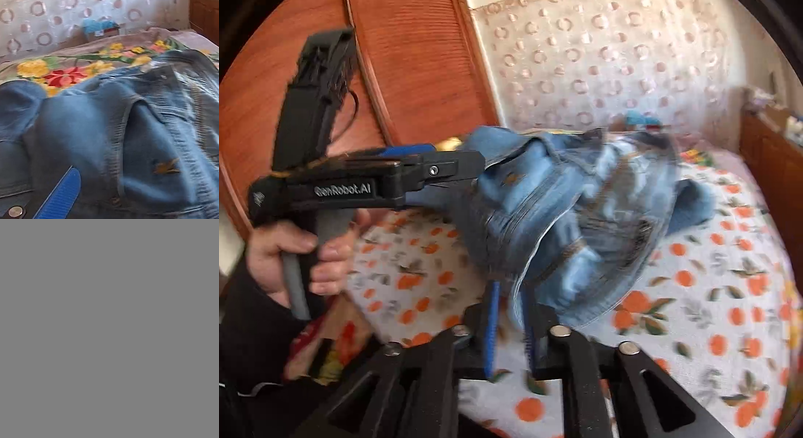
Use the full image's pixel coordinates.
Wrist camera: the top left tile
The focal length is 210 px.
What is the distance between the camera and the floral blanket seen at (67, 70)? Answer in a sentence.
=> From where the picture was taken, the floral blanket seen at (67, 70) is about 1.09 m away.
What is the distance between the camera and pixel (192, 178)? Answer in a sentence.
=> From where the picture was taken, pixel (192, 178) is about 0.16 m away.
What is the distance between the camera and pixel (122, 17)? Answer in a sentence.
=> From where the picture was taken, pixel (122, 17) is about 1.91 m away.
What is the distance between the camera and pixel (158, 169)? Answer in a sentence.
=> From where the picture was taken, pixel (158, 169) is about 0.16 m away.
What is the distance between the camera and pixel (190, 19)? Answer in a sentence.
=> From where the picture was taken, pixel (190, 19) is about 1.99 m away.
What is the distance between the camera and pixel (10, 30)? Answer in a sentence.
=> From where the picture was taken, pixel (10, 30) is about 1.76 m away.
